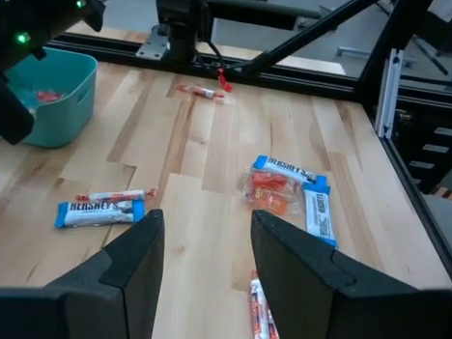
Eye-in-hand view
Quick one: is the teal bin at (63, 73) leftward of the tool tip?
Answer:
Yes
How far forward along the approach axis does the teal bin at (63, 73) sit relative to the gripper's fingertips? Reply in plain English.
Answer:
The axial distance from the jaws to the teal bin at (63, 73) is 0.401m.
